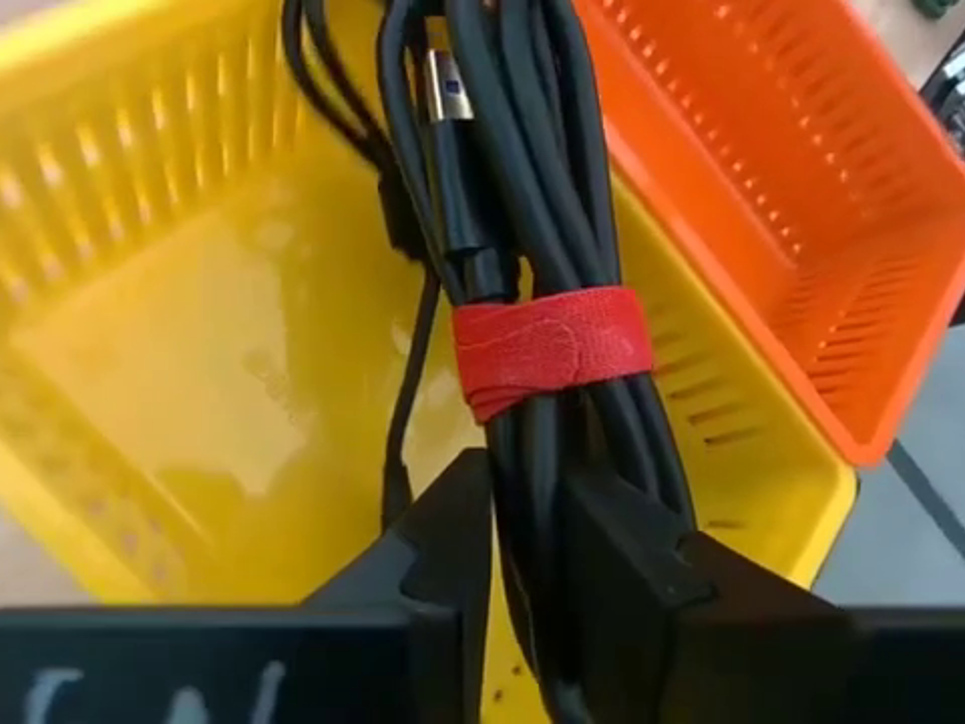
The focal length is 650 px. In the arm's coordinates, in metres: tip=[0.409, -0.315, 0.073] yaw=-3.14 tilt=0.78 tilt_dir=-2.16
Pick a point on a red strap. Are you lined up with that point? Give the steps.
Red strap: pixel (567, 340)
Where the gripper would land, going straight down: (523, 481)
Offset right in the picture ≈ -0.008 m (measured parallel to the ground, though from here the point appears right of the landing spot)
Offset up in the picture ≈ 0.017 m
Picture right, in the arm's axes = (cos(yaw), sin(yaw)) = (cos(-3.14), sin(-3.14)) = (-1.000, -0.002)
Picture up, in the arm's axes = (-sin(yaw), cos(yaw)) = (0.002, -1.000)
Move = offset right * picture right + offset up * picture up = -0.008 * (-1.000, -0.002) + 0.017 * (0.002, -1.000) = (0.008, -0.017) m
New position = tip + move = (0.409, -0.315) + (0.008, -0.017) = (0.417, -0.332) m
Length of the move = sqrt(0.008^2 + (-0.017)^2) = 0.019 m
Lined up (within 0.02 m)? 0.019 < 0.02, so yes
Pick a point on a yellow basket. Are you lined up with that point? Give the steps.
Yellow basket: pixel (117, 288)
Where the gripper would land, going straight down: (523, 481)
Offset right in the picture ≈ -0.066 m
Offset up in the picture ≈ 0.045 m
Picture right, in the arm's axes = (cos(yaw), sin(yaw)) = (cos(-3.14), sin(-3.14)) = (-1.000, -0.002)
Picture up, in the arm's axes = (-sin(yaw), cos(yaw)) = (0.002, -1.000)
Move = offset right * picture right + offset up * picture up = -0.066 * (-1.000, -0.002) + 0.045 * (0.002, -1.000) = (0.066, -0.045) m
New position = tip + move = (0.409, -0.315) + (0.066, -0.045) = (0.475, -0.360) m
Length of the move = sqrt(0.066^2 + (-0.045)^2) = 0.080 m
Lined up (within 0.02 m)? 0.080 >= 0.02, so no
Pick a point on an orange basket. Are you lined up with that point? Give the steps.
Orange basket: pixel (817, 202)
Where the gripper would land, going straight down: (523, 481)
Offset right in the picture ≈ 0.133 m
Offset up in the picture ≈ 0.101 m
Picture right, in the arm's axes = (cos(yaw), sin(yaw)) = (cos(-3.14), sin(-3.14)) = (-1.000, -0.002)
Picture up, in the arm's axes = (-sin(yaw), cos(yaw)) = (0.002, -1.000)
Move = offset right * picture right + offset up * picture up = 0.133 * (-1.000, -0.002) + 0.101 * (0.002, -1.000) = (-0.133, -0.101) m
New position = tip + move = (0.409, -0.315) + (-0.133, -0.101) = (0.276, -0.416) m
Length of the move = sqrt((-0.133)^2 + (-0.101)^2) = 0.167 m
Lined up (within 0.02 m)? 0.167 >= 0.02, so no
